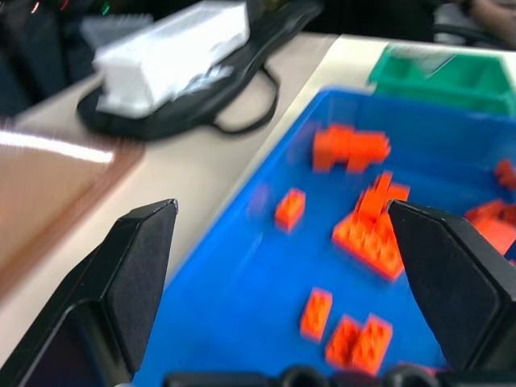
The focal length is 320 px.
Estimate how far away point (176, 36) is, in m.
0.424
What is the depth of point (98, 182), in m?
0.313
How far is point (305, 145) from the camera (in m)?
0.315
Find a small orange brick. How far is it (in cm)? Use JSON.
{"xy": [318, 306], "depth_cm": 21.7}
